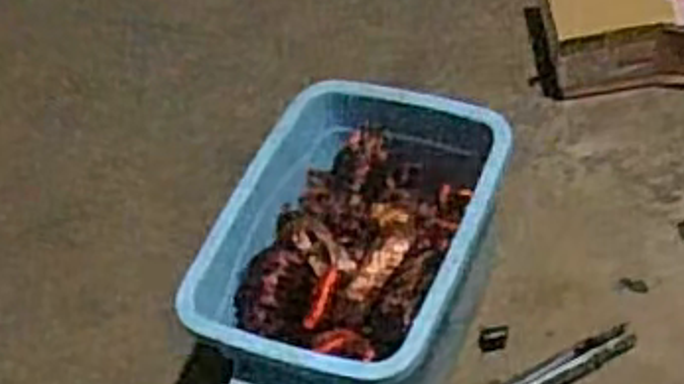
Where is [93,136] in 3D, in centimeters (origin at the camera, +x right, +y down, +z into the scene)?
(-26.6, -5.9, 122.1)

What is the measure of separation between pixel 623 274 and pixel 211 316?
0.359 m

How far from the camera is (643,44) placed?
101.9 cm

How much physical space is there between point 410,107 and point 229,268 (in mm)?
194

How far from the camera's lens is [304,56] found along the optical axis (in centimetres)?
118.7

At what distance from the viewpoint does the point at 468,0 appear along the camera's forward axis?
46.13 inches

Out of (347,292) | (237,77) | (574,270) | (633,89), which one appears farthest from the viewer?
(237,77)

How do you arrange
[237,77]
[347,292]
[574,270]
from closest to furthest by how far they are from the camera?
[347,292] < [574,270] < [237,77]

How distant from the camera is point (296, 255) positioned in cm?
89.9

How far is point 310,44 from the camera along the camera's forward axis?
1193 mm

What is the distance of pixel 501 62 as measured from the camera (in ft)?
3.637

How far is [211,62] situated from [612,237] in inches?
19.24

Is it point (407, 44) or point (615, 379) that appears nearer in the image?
point (615, 379)

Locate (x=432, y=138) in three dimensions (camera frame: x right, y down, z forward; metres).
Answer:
(0.073, -0.043, 0.893)

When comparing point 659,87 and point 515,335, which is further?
point 659,87

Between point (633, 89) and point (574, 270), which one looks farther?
point (633, 89)

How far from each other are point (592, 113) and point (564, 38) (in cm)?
9.0

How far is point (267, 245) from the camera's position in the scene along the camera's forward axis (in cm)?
89.7

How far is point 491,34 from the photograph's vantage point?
3.716 ft

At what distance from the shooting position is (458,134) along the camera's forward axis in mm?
880

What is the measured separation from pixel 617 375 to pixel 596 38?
325 millimetres

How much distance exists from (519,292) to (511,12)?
330 millimetres

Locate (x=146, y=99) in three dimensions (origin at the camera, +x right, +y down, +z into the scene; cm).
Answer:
(-21.0, -10.0, 122.3)
